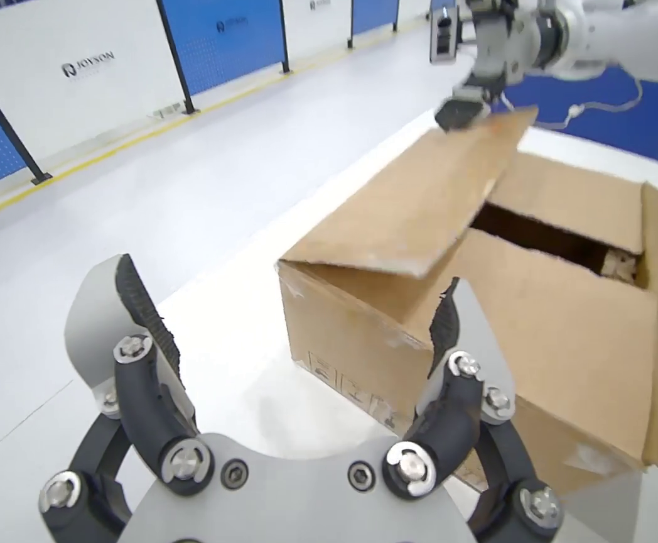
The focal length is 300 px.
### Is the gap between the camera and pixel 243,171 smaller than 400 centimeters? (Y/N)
Y.

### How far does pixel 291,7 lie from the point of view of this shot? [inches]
125.0 inches.

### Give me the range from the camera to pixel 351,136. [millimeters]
2274 millimeters.

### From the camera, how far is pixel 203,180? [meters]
1.868 meters.

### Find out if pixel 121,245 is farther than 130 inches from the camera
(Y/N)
N.

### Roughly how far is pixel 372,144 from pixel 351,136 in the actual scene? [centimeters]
20.4 centimeters.

